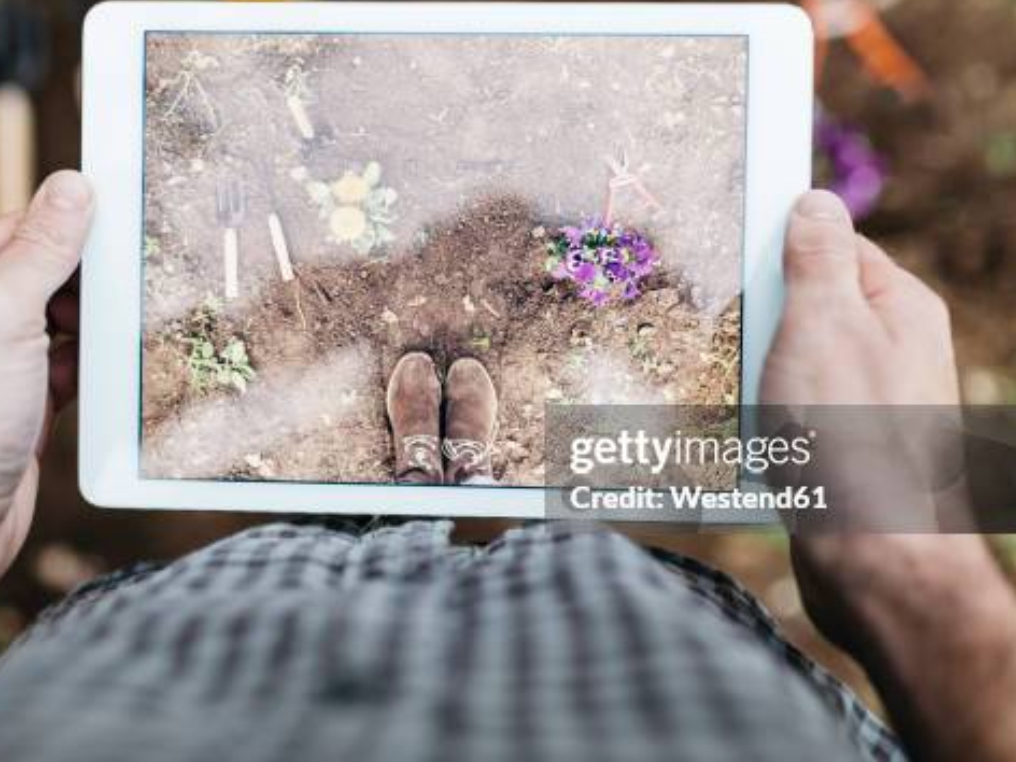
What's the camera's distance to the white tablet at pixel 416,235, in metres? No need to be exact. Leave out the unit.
0.46
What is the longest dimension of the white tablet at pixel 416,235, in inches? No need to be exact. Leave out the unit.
10
